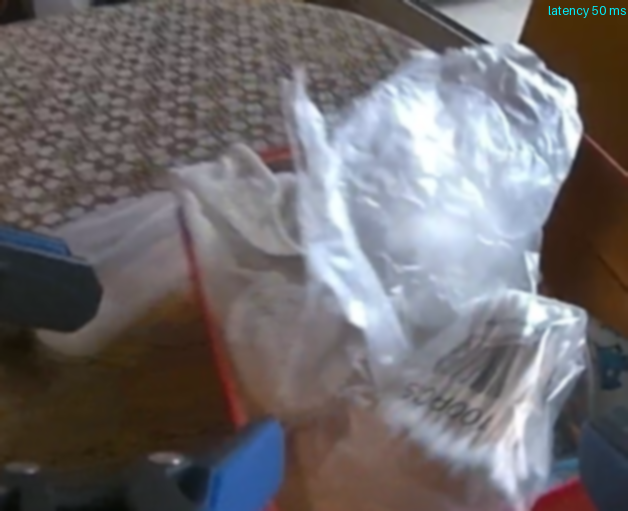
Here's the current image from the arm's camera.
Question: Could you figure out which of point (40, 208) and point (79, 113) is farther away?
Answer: Point (79, 113).

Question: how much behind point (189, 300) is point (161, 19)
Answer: 25.0 cm.

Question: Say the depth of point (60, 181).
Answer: 39.2 cm.

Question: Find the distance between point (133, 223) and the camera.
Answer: 31.3 cm.

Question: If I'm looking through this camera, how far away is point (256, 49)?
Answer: 49.2 cm.

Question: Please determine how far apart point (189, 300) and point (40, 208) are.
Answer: 13.9 cm.

